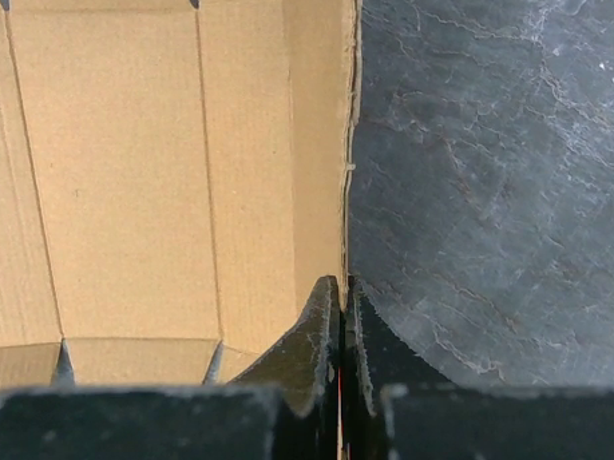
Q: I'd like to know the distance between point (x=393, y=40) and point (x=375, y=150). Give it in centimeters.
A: 5.9 cm.
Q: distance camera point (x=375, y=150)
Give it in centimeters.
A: 28.0 cm.
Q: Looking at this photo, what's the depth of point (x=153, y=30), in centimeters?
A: 25.3 cm.
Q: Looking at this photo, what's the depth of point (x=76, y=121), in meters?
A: 0.263 m.
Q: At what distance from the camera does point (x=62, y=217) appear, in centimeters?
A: 27.3 cm.
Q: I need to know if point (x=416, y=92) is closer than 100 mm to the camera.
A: No.
